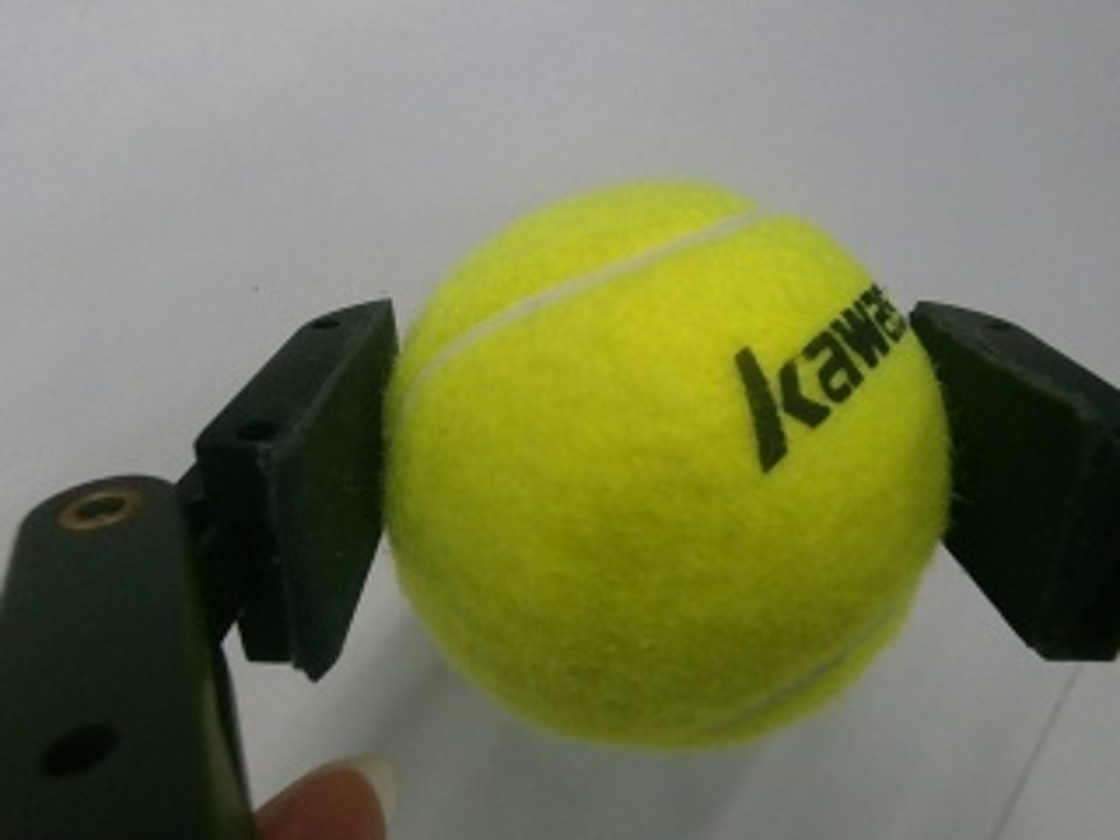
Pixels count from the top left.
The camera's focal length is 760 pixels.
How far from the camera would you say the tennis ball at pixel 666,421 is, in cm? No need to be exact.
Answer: Its depth is about 8 cm.
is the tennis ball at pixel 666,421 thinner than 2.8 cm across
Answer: No.
